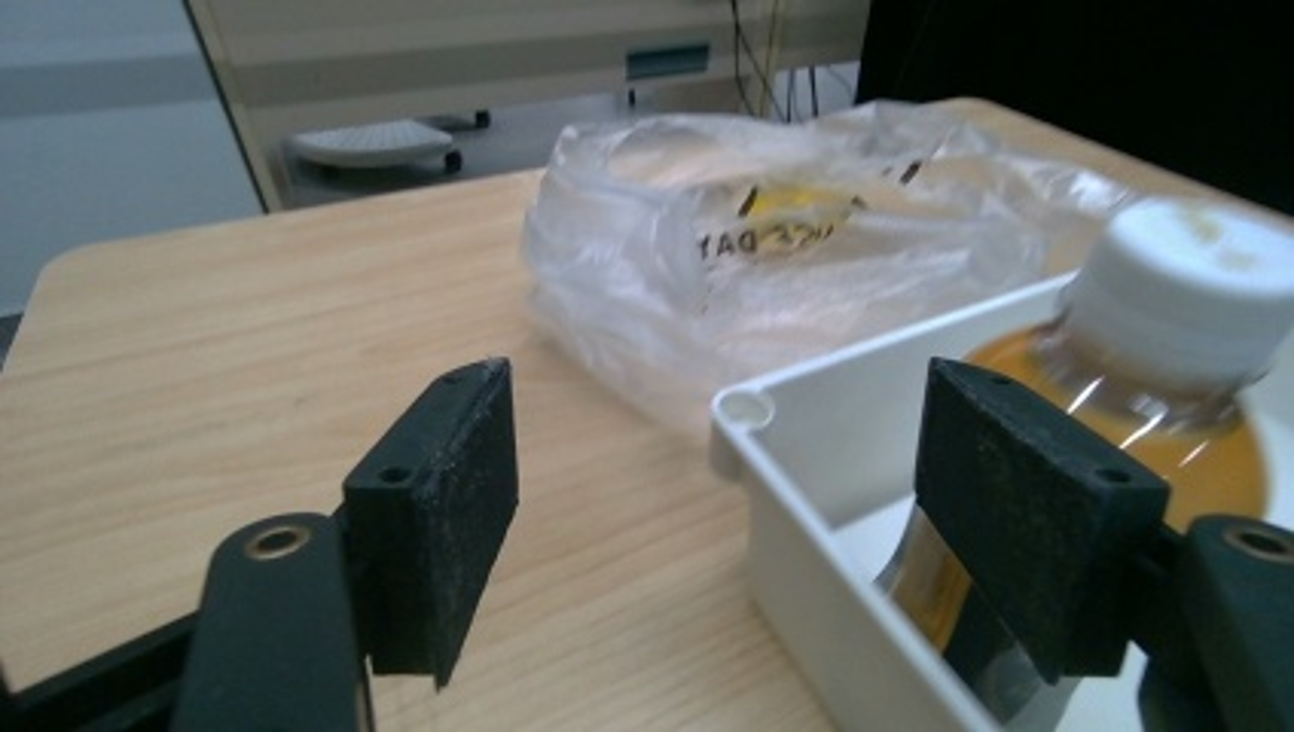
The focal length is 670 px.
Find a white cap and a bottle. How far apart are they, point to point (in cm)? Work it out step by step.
White cap: at (1179, 294), depth ≈ 10.0 cm
Bottle: at (1161, 340), depth ≈ 10.4 cm
Difference across the image ≈ 0.7 cm
Depth difference = 10.4 - 10.0 = 0.4 cm
Total distance = sqrt(difference across the image^2 + depth difference^2) = sqrt(0.7^2 + 0.4^2) = 0.8 cm
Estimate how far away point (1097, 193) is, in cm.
34.6
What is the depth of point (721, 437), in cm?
19.7
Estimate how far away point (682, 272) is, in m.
0.275
